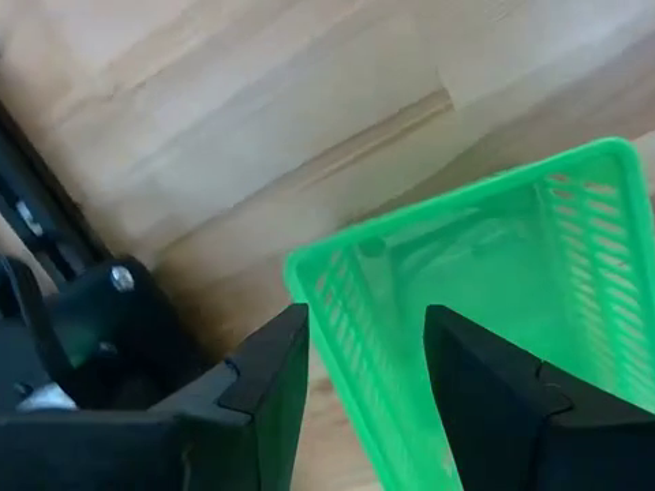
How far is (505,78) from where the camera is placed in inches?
6.70

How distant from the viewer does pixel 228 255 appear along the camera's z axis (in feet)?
0.676

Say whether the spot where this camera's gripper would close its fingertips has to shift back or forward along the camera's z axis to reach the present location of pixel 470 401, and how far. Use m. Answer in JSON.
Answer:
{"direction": "back", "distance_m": 0.030}

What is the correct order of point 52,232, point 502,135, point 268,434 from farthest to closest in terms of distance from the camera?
1. point 52,232
2. point 502,135
3. point 268,434

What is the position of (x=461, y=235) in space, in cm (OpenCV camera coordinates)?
(5.9, -0.4, 19.3)

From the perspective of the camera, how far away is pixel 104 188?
0.200 m

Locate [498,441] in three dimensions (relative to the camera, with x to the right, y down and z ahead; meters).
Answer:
(0.027, 0.031, 0.069)

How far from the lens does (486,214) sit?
0.617ft

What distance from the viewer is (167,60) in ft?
0.589

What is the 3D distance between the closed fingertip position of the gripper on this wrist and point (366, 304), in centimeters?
9.5

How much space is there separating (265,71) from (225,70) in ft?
0.053

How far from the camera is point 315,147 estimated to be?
7.32 inches

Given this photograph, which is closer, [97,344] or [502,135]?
[502,135]

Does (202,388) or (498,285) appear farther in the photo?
(498,285)

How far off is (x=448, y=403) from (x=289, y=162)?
0.417 feet

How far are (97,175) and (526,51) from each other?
0.611ft

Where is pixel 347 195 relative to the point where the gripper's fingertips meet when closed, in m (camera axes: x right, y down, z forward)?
(-0.003, -0.042, 0.083)

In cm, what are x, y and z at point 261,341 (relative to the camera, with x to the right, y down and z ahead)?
(-1.2, 1.8, 8.2)

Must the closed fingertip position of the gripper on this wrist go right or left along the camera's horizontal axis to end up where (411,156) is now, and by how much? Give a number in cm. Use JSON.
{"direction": "right", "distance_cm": 2.3}

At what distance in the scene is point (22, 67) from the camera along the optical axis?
0.610 feet

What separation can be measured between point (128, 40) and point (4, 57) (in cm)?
5.5

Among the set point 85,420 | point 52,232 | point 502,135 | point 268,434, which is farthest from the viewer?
point 52,232

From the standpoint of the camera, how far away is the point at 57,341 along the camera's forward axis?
0.609ft

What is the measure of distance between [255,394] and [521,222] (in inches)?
6.28

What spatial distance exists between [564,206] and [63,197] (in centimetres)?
21.8

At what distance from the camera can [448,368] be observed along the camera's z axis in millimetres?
88

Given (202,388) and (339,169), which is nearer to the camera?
(202,388)
